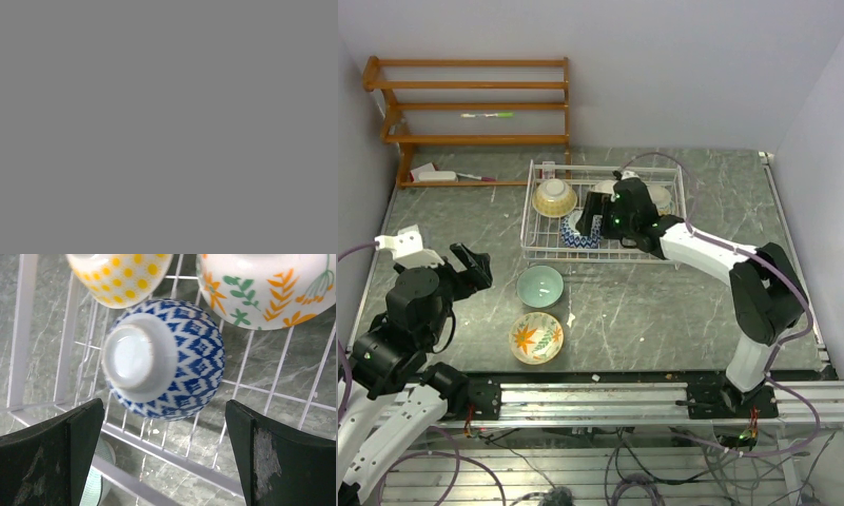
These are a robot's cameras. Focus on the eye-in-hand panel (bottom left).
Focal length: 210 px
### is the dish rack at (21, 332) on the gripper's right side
No.

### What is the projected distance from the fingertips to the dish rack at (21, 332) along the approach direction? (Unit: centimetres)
8.8 cm.

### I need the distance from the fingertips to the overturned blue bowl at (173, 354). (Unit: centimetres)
3.5 cm.

